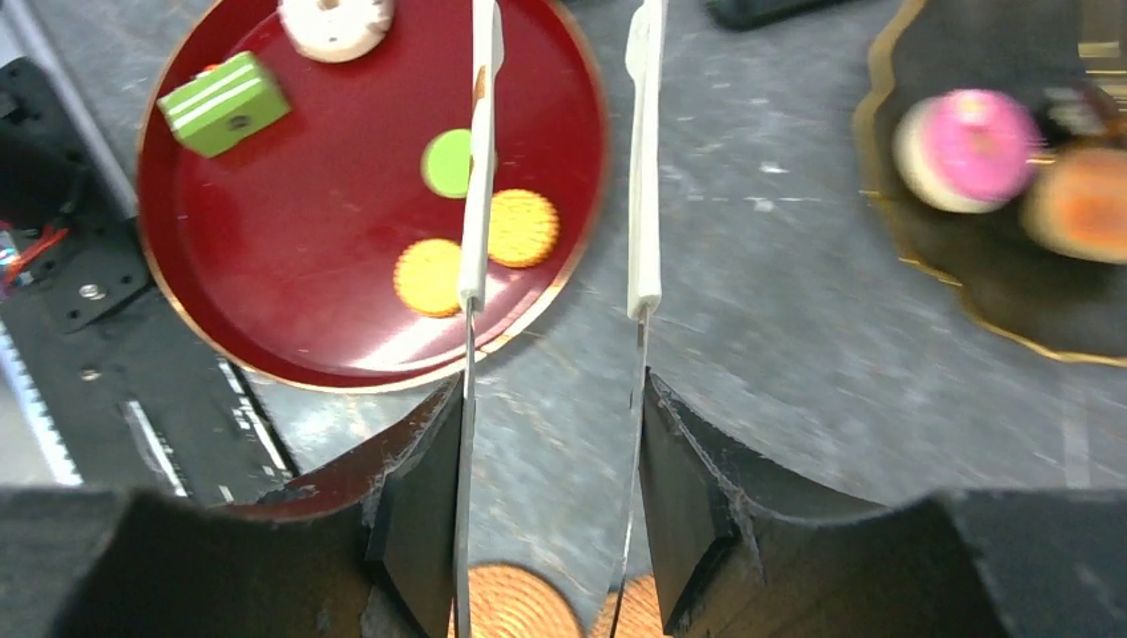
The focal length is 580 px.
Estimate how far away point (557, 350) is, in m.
0.354
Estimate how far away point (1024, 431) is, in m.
0.328
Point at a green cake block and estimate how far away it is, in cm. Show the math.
Position in the image: (229, 103)
Edge pixels: (174, 136), (272, 77)
Apparent size = √((272 − 174)² + (136 − 77)²) = 114 px
Real size ≈ 7.2 cm
Depth = focal length × real size ÷ apparent size = 580 × 7.2 ÷ 114 = 36.6 cm
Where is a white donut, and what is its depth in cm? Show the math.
Position in the image: (334, 27)
Edge pixels: (286, 31), (387, 31)
Apparent size = 387 − 286 = 101 px
Real size ≈ 6.5 cm
Depth = focal length × real size ÷ apparent size = 580 × 6.5 ÷ 101 = 37.3 cm
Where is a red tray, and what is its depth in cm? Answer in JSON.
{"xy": [283, 222], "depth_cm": 37.6}
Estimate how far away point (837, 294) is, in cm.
34.6
